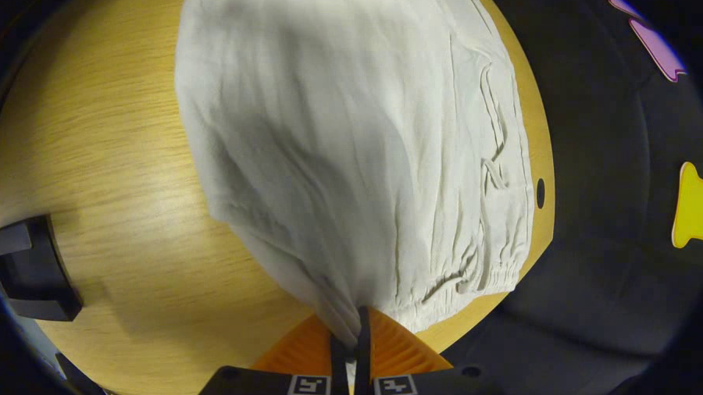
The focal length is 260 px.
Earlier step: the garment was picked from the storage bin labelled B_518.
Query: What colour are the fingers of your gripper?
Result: Orange and black
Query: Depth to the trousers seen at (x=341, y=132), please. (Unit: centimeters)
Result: 13.0
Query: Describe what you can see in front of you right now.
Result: A gripper with orange fingers is holding a pale garment with a drawstring and a gathered edge, over a wood-grain surface with dark material beside it.
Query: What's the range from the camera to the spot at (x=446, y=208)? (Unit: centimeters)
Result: 17.6
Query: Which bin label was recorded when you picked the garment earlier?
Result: The recorded bin label was B_518.
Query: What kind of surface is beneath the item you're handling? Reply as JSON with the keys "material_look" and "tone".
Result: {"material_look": "wood grain", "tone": "light yellowish brown"}
